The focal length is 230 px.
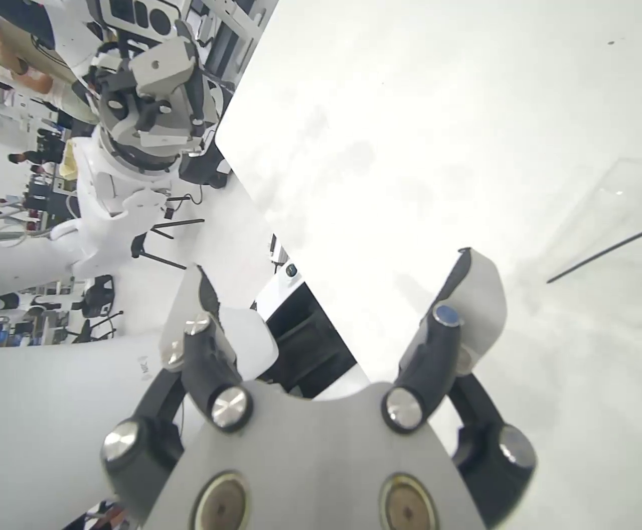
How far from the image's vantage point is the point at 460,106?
0.798 ft

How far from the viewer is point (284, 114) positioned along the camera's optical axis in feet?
1.396

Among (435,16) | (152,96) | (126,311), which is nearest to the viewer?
(152,96)

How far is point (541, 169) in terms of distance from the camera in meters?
0.198

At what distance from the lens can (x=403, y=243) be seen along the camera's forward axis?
0.884ft

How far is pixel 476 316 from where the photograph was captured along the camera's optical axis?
7.6 centimetres

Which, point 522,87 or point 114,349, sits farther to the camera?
point 114,349

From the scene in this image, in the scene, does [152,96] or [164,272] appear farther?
[164,272]

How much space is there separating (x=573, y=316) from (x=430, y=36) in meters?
0.332

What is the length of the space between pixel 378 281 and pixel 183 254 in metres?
2.752

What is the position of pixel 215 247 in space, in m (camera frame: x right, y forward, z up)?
(-1.098, 2.022, 0.010)

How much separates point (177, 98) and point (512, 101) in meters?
0.305

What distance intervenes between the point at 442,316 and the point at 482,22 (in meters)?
0.330

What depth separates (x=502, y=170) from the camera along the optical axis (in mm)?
216

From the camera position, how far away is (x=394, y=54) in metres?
0.295

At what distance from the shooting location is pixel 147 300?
2782 mm

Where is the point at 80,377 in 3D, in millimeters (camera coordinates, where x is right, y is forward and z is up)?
(-338, 292, -170)

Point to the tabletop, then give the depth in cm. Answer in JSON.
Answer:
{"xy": [402, 125], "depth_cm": 28.3}
